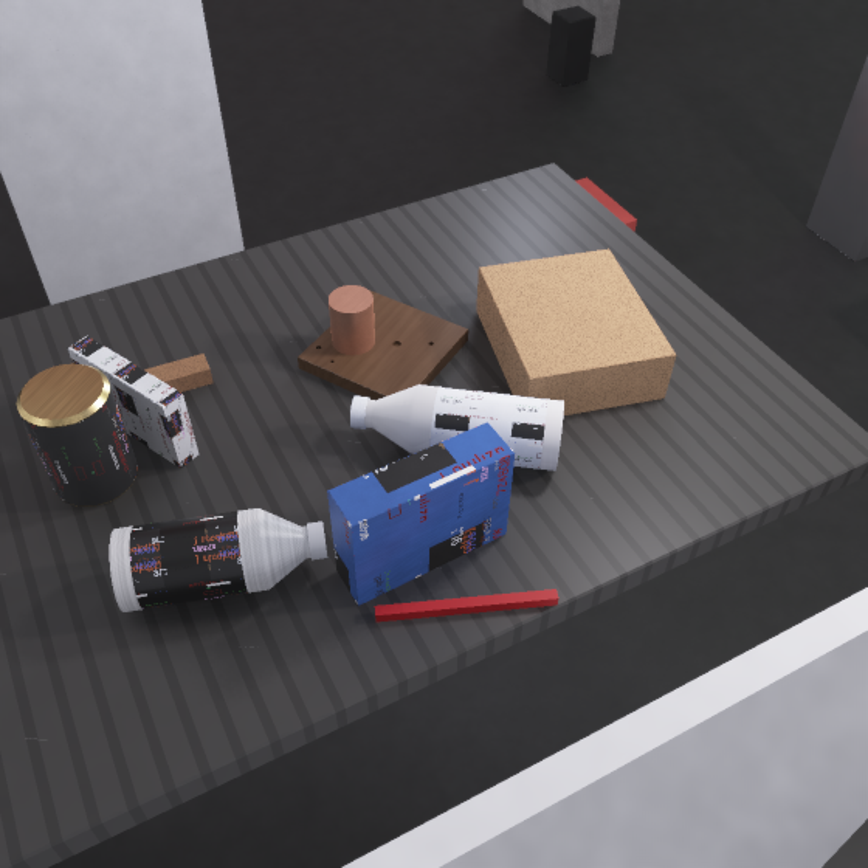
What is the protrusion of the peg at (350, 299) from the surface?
5.4cm
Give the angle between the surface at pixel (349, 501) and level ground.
0°
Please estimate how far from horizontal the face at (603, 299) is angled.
0°
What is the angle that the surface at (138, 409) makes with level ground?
90°
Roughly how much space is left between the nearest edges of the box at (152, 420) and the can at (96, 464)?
1.6cm
